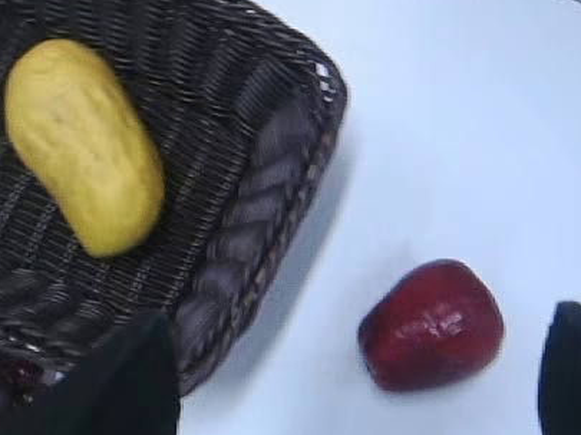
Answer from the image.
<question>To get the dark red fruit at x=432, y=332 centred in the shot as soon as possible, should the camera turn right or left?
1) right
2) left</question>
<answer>1</answer>
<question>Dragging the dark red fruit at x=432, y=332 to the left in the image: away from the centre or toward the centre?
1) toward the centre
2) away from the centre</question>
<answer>1</answer>
